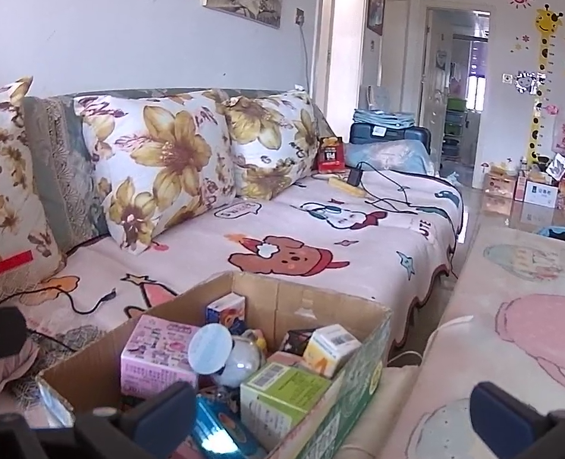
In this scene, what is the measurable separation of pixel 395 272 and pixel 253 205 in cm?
55.8

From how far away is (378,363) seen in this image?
1.446 feet

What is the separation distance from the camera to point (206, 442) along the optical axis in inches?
11.88

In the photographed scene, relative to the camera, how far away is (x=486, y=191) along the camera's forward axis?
4.031 metres

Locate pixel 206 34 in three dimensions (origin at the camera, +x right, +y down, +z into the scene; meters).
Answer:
(-0.302, -0.746, 1.570)

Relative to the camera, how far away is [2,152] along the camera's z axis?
0.699 m

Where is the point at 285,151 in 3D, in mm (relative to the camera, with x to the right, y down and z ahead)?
(6, -272, 1544)

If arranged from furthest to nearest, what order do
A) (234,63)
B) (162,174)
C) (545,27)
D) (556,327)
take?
(545,27) → (234,63) → (162,174) → (556,327)

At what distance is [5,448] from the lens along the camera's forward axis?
2.72 inches

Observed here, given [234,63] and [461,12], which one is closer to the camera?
[234,63]

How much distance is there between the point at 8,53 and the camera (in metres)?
0.899

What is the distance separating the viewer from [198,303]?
494 mm

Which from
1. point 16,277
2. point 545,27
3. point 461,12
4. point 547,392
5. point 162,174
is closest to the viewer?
point 547,392

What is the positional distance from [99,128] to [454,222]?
1.322 m

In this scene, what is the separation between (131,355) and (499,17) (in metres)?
4.596

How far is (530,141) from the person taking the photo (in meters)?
3.817

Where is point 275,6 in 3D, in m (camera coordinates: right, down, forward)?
(-0.058, -1.056, 1.912)

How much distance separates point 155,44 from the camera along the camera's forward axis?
4.449 feet

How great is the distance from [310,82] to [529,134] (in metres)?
2.655

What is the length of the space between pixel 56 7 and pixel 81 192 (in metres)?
0.528

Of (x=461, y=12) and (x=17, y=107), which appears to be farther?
(x=461, y=12)

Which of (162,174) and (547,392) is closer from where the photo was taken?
(547,392)

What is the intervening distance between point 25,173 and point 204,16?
1040mm
